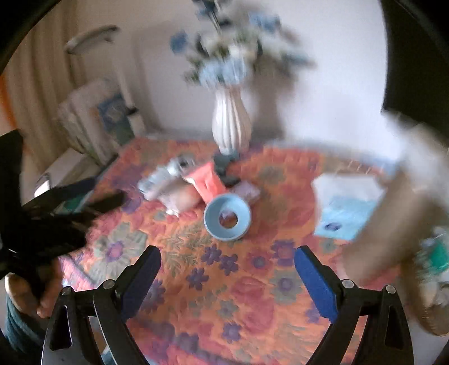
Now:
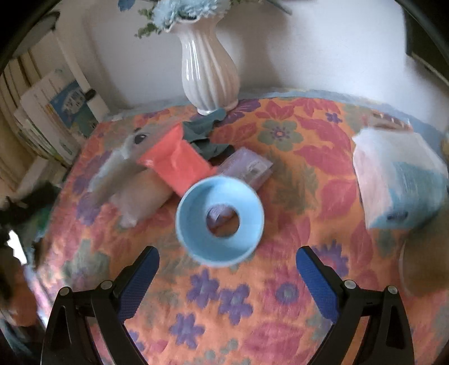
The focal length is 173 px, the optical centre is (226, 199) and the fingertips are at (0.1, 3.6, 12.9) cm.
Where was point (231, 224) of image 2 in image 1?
[232, 221]
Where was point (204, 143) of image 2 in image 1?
[223, 174]
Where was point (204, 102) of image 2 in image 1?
[225, 144]
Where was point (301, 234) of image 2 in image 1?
[272, 233]
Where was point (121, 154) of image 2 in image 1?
[168, 170]
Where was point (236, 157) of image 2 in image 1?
[241, 185]
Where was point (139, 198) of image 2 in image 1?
[180, 200]
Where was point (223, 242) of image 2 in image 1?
[227, 230]
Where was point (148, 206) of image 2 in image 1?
[185, 206]
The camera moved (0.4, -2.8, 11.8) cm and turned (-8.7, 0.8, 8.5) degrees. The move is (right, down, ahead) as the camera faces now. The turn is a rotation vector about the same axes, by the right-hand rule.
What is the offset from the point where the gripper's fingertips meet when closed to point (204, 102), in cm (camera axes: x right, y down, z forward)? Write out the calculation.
Match in image 1: (225, 144)
Lens distortion: too large to triangulate
Estimated depth ~ 24.0 cm
Right of the camera ~ -3.5 cm
Down from the camera ~ -15.1 cm
From the fingertips = (right, down, depth) - fingertips = (-3.5, -15.1, 24.0) - (0.1, 3.6, 12.9) = (-3.6, -18.7, 11.1) cm
Between the fingers? no
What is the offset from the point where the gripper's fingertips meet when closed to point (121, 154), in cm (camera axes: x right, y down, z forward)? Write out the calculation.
Match in image 1: (168, 170)
Lens distortion: too large to triangulate
Estimated depth ~ 17.7 cm
Right of the camera ~ -12.7 cm
Down from the camera ~ -5.5 cm
From the fingertips = (right, down, depth) - fingertips = (-12.7, -5.5, 17.7) - (0.1, 3.6, 12.9) = (-12.8, -9.1, 4.8) cm
Between the fingers? no
